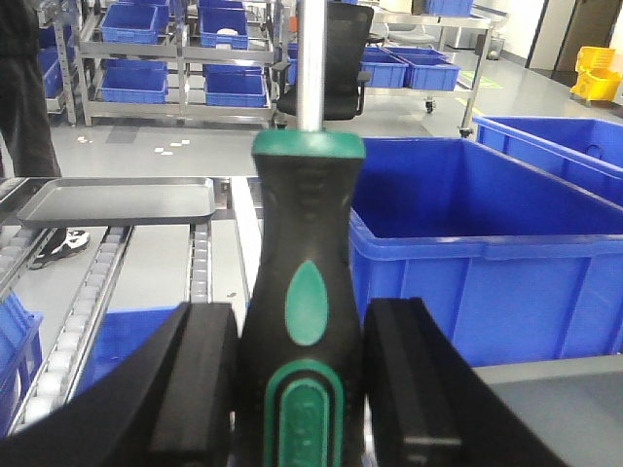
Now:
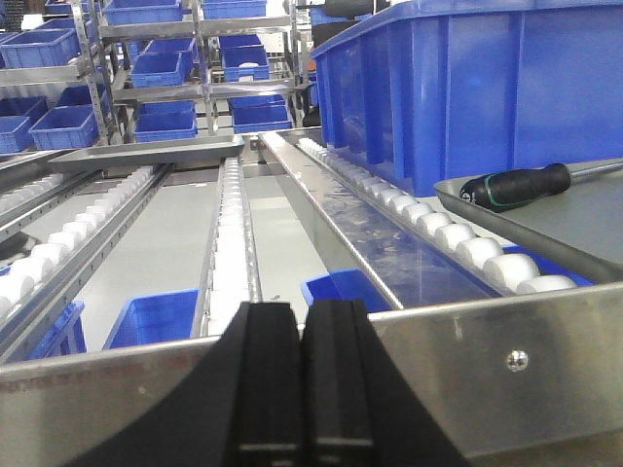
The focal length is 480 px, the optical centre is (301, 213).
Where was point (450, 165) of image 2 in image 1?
hidden
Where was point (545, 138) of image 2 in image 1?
[477, 345]
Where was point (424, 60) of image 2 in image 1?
[382, 287]
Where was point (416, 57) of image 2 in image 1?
[375, 284]
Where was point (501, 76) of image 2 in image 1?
[446, 300]
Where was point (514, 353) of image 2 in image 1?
out of view
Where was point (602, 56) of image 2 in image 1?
[534, 288]
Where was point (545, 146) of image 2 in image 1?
[476, 350]
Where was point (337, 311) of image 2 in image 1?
on the gripper
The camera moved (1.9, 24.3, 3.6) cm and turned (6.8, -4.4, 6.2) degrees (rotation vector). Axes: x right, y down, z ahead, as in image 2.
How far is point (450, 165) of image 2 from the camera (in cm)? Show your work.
Same point in image 1: hidden, so can't triangulate
Depth ≈ 43.3 cm
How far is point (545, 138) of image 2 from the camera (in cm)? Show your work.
Same point in image 1: (477, 345)
Lens distortion: small
With the camera's turn undone = (477, 345) rotated by (-6.8, 4.4, -6.2) degrees = (546, 391)
Disparity in y = 391 − 138 = 253 px
Pixels from centre = 391 − 213 = 178 px
Depth = (focal length × move down − pixels from centre × move ahead) / disparity = (480 × 24.3 − 178 × 3.6) / 253 = (11664 − 640.8) / 253 = 11023.2 / 253 = 43.6 cm
